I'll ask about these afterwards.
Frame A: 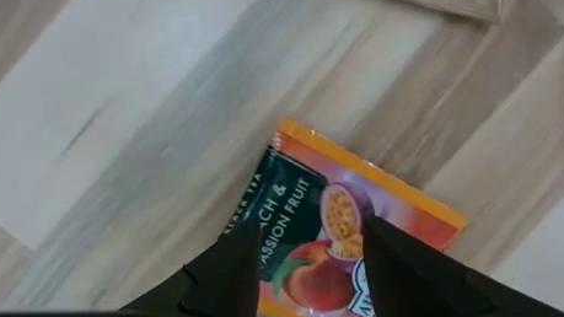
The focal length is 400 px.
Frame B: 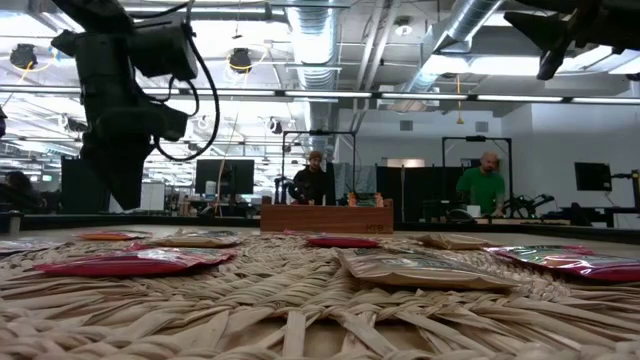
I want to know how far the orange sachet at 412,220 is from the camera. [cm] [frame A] about 14.4 cm
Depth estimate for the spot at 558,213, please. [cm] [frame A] about 14.9 cm
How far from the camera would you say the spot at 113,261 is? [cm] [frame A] about 13.8 cm
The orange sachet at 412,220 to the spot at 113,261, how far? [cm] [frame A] about 10.7 cm
